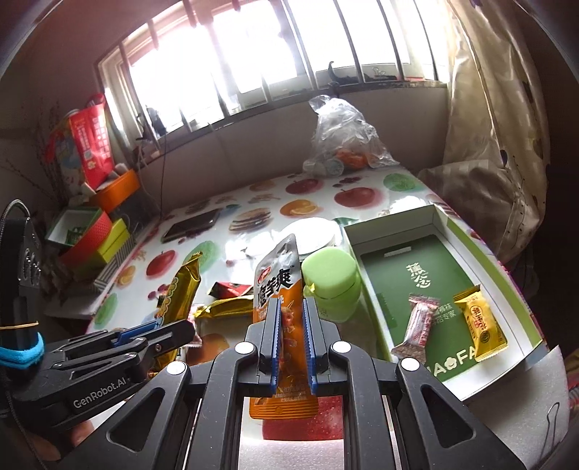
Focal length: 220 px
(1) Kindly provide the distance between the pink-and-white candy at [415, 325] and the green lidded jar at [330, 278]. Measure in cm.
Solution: I get 9.2 cm.
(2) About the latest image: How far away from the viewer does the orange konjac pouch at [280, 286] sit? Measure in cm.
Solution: 14.1 cm, roughly.
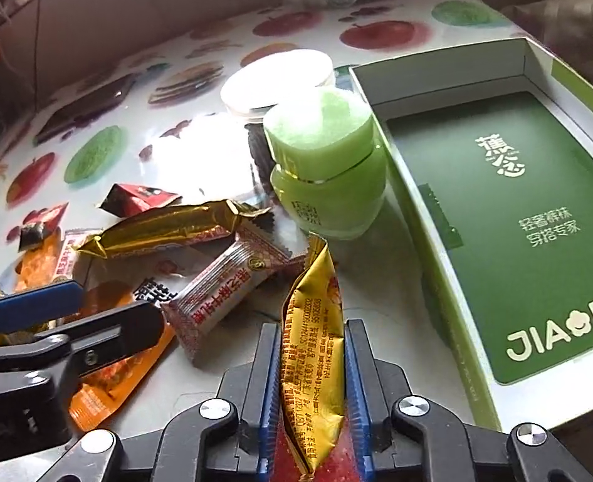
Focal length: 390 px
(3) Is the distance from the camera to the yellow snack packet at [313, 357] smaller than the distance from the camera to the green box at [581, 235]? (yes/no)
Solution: Yes
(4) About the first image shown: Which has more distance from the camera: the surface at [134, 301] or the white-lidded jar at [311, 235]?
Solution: The surface at [134, 301], by depth.
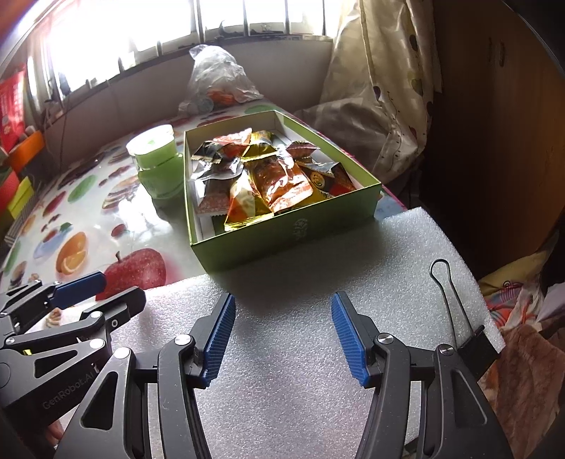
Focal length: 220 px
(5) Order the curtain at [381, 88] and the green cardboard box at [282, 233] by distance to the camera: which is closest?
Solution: The nearer one is the green cardboard box.
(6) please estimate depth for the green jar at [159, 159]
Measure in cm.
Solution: It's 19.0 cm away.
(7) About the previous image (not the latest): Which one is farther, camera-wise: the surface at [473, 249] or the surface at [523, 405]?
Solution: It's the surface at [473, 249].
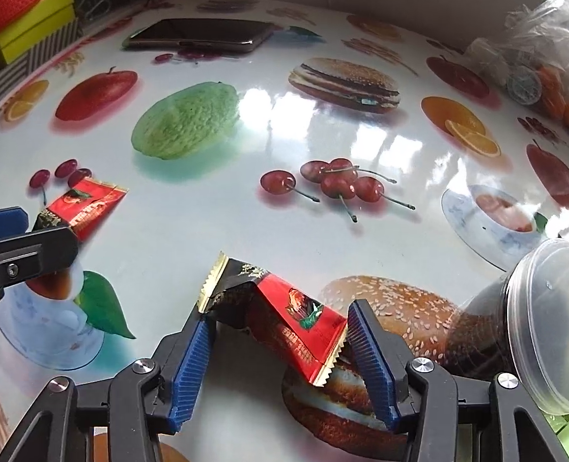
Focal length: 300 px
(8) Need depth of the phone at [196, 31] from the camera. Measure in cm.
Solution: I'd say 26.8 cm.
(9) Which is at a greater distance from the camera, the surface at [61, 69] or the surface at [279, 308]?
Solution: It would be the surface at [61, 69].
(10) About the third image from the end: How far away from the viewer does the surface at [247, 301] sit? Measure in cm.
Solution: About 19.7 cm.
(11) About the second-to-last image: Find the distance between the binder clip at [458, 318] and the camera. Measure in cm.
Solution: 10.6 cm, roughly.
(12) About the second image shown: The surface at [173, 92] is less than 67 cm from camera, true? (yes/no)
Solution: Yes
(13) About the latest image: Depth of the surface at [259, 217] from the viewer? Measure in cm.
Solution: Estimated at 15.4 cm.
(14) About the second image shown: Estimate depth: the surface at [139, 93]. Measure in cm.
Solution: Approximately 43.5 cm.
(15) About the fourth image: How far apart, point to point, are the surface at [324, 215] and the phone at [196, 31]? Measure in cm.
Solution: It comes to 26.4 cm.
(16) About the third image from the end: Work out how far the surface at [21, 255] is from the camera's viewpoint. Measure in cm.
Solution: About 28.9 cm from the camera.
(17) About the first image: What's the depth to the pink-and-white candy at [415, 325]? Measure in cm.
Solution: Its depth is about 16.9 cm.
